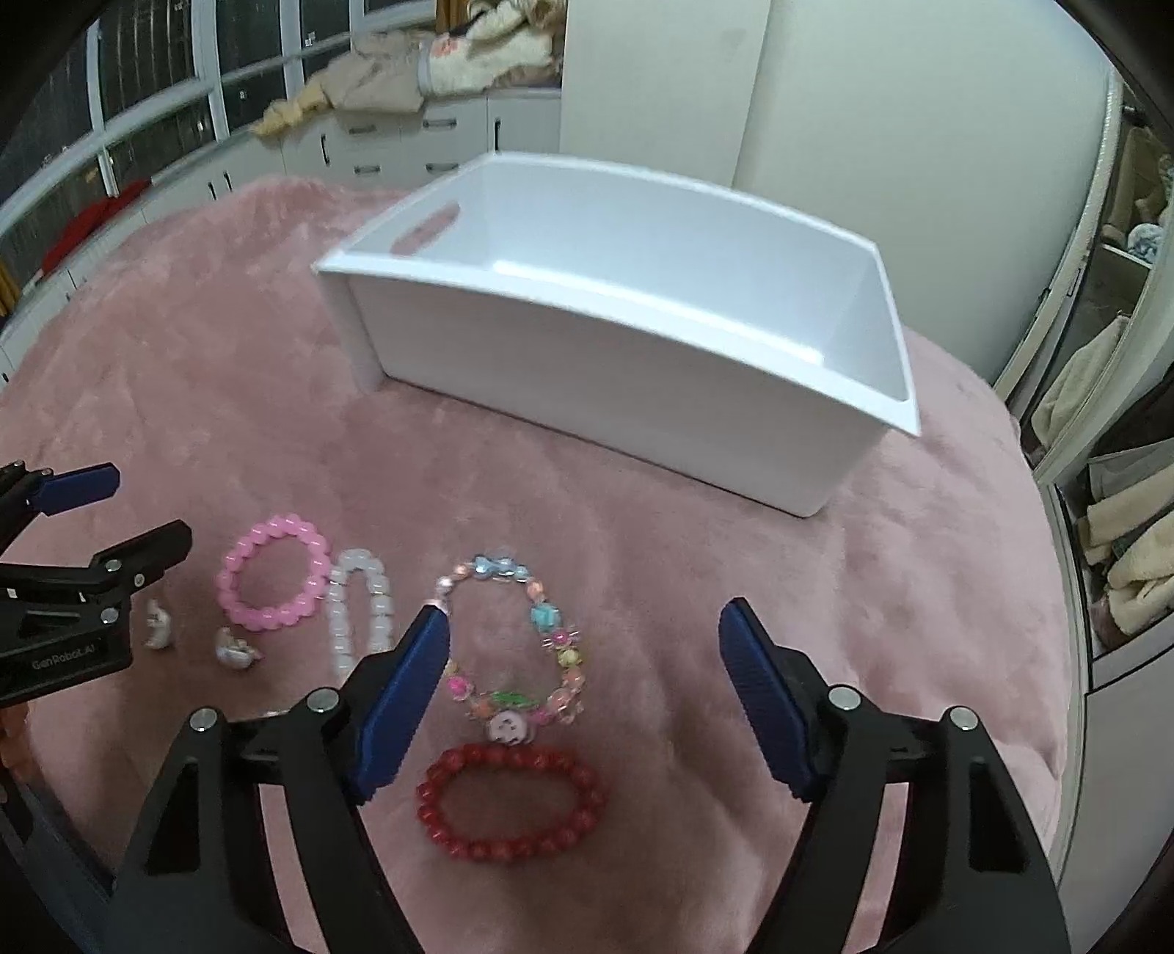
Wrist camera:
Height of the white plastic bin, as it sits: 10 centimeters
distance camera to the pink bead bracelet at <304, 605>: 19 centimeters
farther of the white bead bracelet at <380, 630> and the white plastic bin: The white bead bracelet
